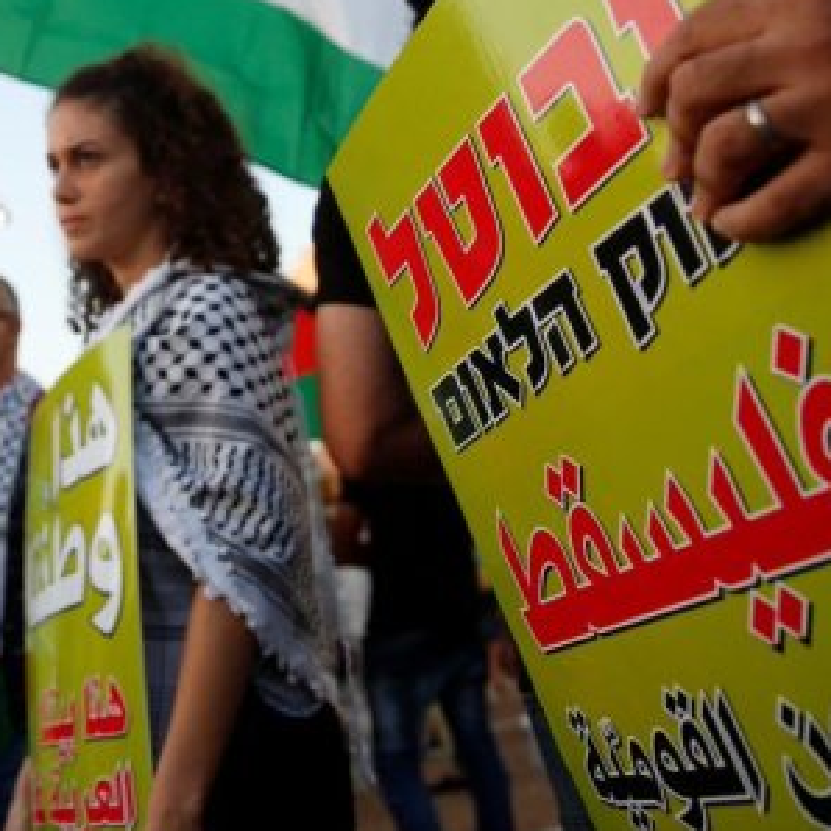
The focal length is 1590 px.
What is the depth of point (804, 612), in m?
1.23
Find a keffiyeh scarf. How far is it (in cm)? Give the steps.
Location: (230, 458)
Edges: (168, 263), (341, 715)
Size in pixels = √((341 − 168)² + (715 − 263)²) = 484 px
True size ≈ 59.5 cm
Depth = focal length × true size / size in pixels = 1590 × 59.5 / 484 = 195.5 cm
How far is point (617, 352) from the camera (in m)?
1.31
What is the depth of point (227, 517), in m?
1.91
